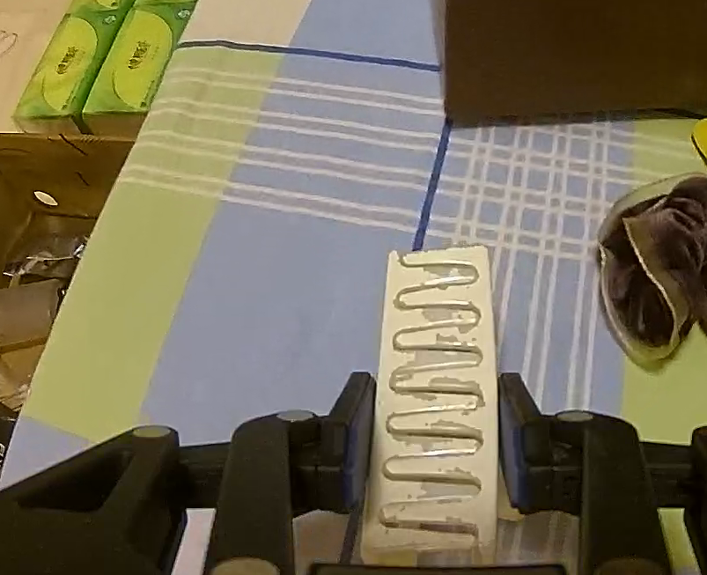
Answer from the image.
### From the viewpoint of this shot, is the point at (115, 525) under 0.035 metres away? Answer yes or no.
No

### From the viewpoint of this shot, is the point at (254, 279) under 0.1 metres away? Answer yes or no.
No

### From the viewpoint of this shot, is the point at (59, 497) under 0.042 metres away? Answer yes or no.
No

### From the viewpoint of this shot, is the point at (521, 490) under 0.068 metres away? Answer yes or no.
No

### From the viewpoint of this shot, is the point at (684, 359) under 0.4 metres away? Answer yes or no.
Yes

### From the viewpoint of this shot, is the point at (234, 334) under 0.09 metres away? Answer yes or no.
No

